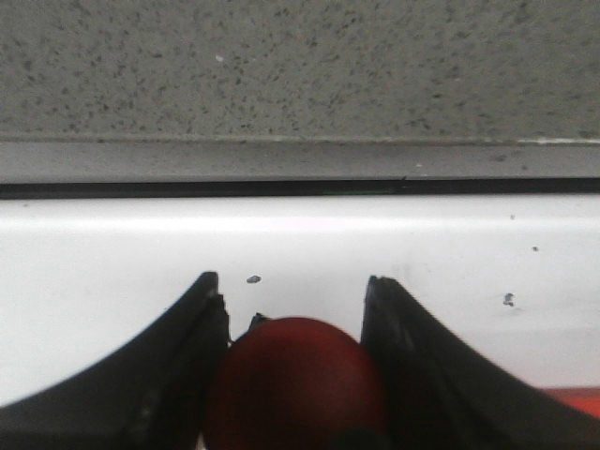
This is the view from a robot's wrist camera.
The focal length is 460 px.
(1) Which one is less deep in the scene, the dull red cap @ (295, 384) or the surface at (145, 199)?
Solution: The dull red cap @ (295, 384).
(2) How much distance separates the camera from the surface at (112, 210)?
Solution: Approximately 26.6 cm.
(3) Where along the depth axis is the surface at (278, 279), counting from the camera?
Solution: The surface at (278, 279) sits about 26.0 cm away.
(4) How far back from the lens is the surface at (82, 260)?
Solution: I'd say 25.8 cm.
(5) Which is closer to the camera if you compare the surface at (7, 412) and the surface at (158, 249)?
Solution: The surface at (7, 412), it seems.
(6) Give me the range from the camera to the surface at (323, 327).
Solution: 10.8 cm.
